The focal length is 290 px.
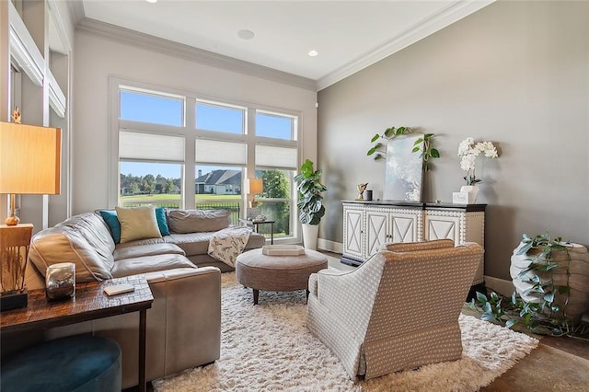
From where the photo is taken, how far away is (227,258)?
389 cm

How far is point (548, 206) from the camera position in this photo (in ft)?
9.43

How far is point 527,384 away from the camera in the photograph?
174cm

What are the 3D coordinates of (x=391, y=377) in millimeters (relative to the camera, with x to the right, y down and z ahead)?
(582, 1090, 1713)

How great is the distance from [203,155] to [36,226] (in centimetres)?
286

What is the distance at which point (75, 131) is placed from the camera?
13.1ft

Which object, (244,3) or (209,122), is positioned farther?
(209,122)

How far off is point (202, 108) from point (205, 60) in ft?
2.62

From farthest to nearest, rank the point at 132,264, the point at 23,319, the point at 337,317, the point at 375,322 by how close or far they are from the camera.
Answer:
the point at 132,264 → the point at 337,317 → the point at 375,322 → the point at 23,319

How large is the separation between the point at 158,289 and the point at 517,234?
139 inches

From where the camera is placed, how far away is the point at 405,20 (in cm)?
388

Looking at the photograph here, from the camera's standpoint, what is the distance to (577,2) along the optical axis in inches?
106

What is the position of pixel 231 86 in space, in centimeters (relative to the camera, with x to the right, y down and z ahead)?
(-115, -200, 519)

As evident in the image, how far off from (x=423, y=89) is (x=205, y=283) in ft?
12.8

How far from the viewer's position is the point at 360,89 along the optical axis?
16.7ft

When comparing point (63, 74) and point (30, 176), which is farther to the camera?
point (63, 74)

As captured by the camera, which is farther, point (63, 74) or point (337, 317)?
point (63, 74)

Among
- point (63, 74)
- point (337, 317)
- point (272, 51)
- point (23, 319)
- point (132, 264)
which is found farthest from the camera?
point (272, 51)

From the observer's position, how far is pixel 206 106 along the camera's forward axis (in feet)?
16.8

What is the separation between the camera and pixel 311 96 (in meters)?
6.08

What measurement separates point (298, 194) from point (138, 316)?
4.37 metres

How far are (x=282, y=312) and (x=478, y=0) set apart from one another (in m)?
4.13

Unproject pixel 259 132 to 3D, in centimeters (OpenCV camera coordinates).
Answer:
(-68, -124, 563)
